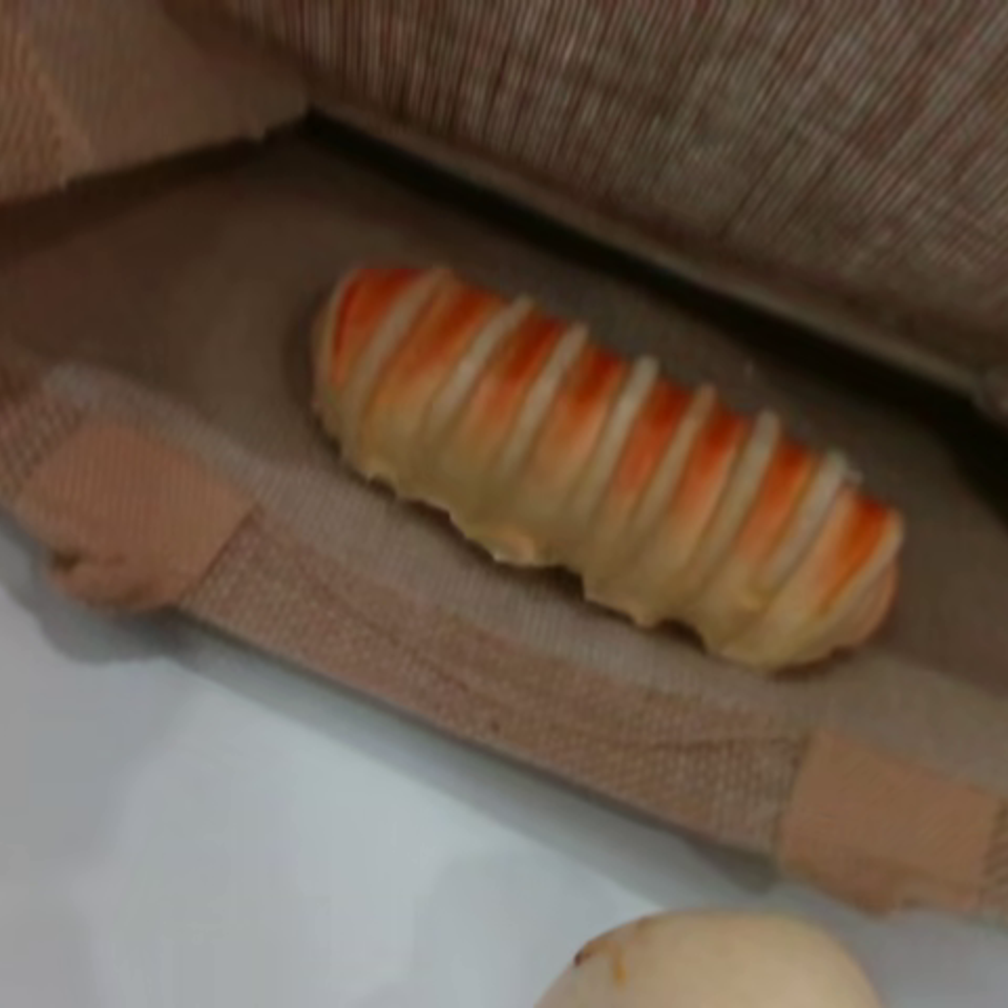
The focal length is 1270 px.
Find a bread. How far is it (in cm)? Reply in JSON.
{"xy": [471, 400], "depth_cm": 27.3}
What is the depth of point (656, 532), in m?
0.268
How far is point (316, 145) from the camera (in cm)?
37.2
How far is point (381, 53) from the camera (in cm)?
33.3
